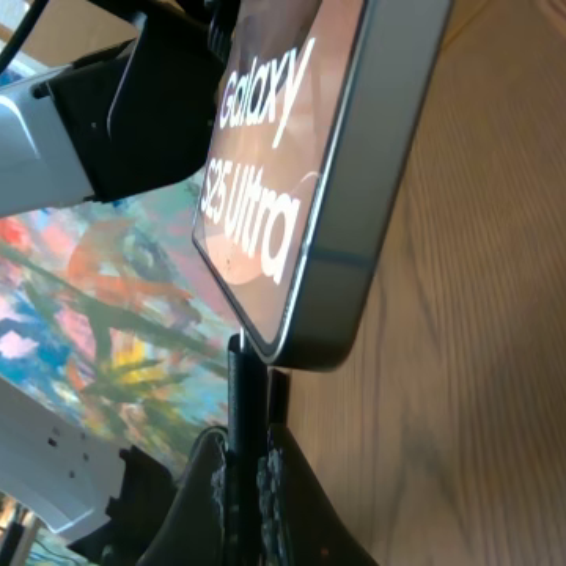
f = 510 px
[request] How far do you have to raise or lower the gripper, in its own frame, to point straight at the phone in centimeters? A rough figure will do.
[reply] up: 7 cm
[request] How far is the phone laterally from where the fingertips are in centimeters? A rough figure will do.
[reply] right: 1 cm
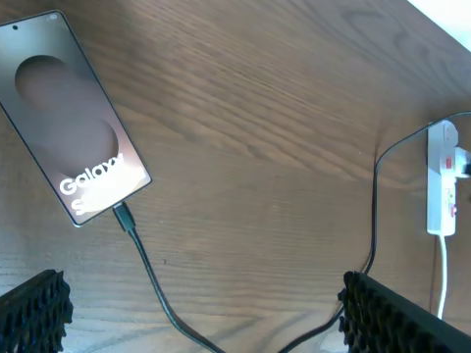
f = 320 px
[request] How far do you have to raise or lower the gripper, in its own frame, to point straight at the phone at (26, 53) in centimeters? A rough figure will do.
[reply] up: 5 cm
[request] How far is the phone laterally from where the fingertips are in centimeters? A rough figure will do.
[reply] left: 14 cm
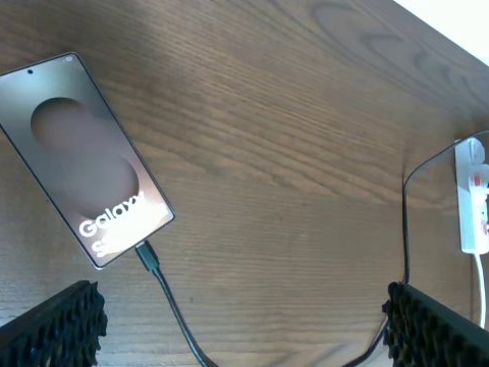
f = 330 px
[request] How far is the phone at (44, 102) laterally from where the fingertips are in centimeters? A rough figure will do.
[reply] left: 16 cm
